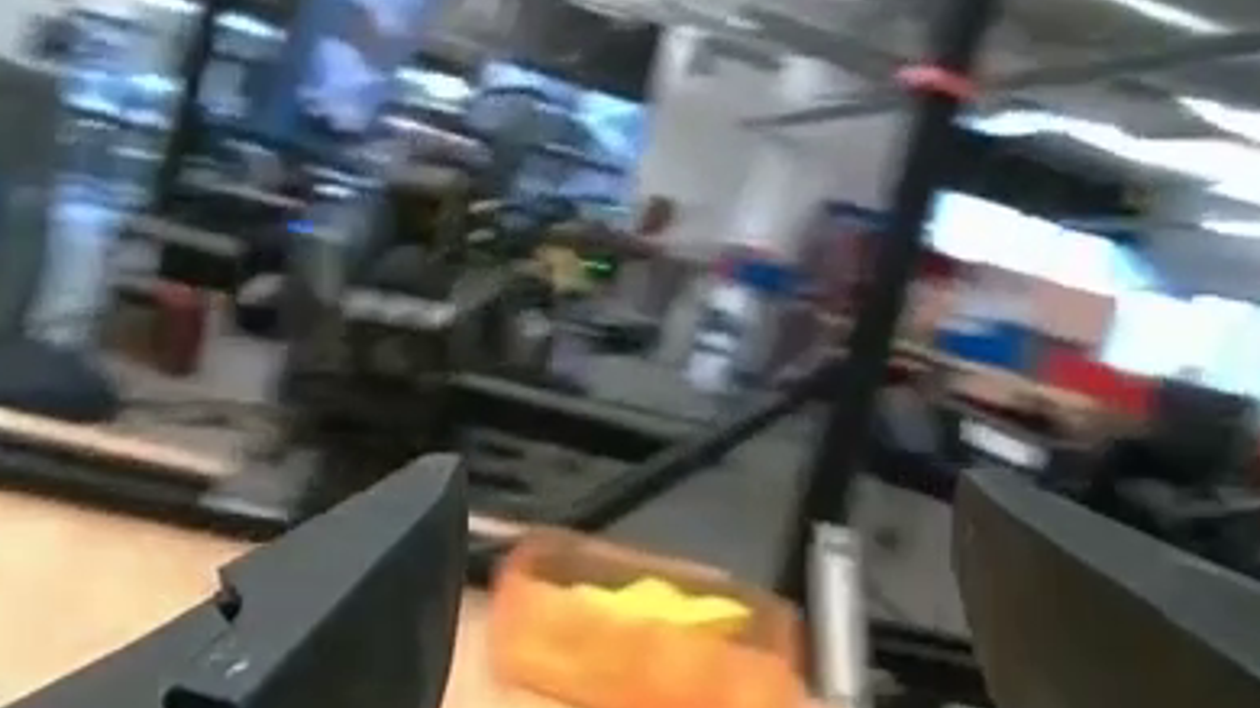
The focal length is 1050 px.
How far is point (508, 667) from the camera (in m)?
0.633
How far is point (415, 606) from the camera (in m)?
0.088
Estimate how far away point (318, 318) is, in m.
0.569
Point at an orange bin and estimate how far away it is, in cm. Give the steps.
Position in the image: (699, 680)
Edge pixels: (495, 589), (799, 688)
Apparent size = sqrt((799 - 495)**2 + (688 - 589)**2) = 320 px
Physical size ~ 19.4 cm
Distance = focal length * physical size / apparent size = 1050 * 19.4 / 320 = 63.7 cm
